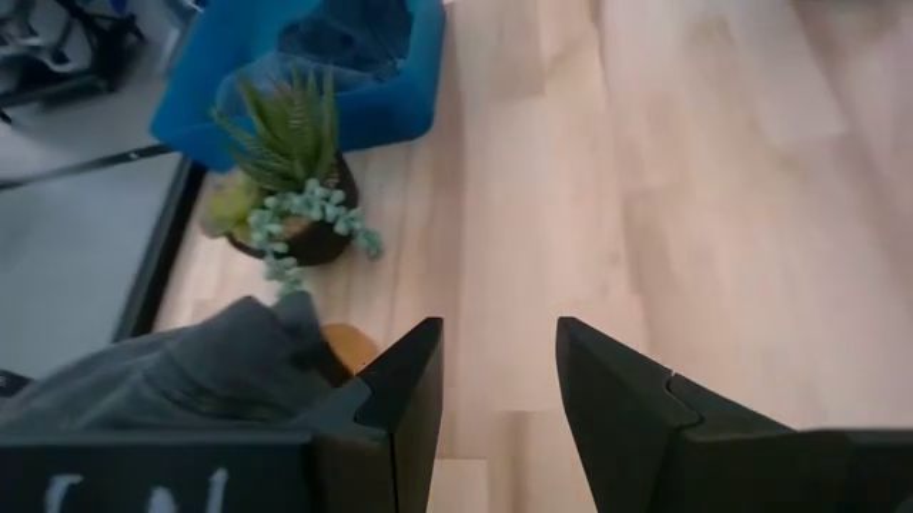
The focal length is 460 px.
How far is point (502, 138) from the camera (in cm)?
36.4
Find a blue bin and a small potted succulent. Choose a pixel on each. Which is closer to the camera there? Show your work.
Blue bin: at (388, 109), depth ≈ 35.5 cm
Small potted succulent: at (283, 213), depth ≈ 30.6 cm
Comparison: 30.6 < 35.5
Closer to the camera: small potted succulent
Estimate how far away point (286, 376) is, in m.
0.19
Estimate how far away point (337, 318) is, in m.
0.34
